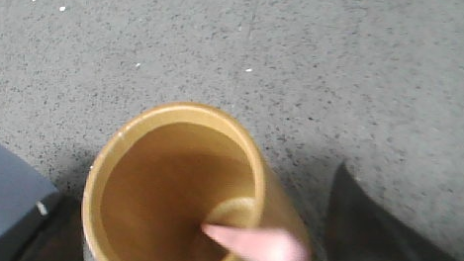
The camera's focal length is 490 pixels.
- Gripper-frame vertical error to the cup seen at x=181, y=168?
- down by 2.4 inches
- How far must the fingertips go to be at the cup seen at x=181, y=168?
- 5.8 inches
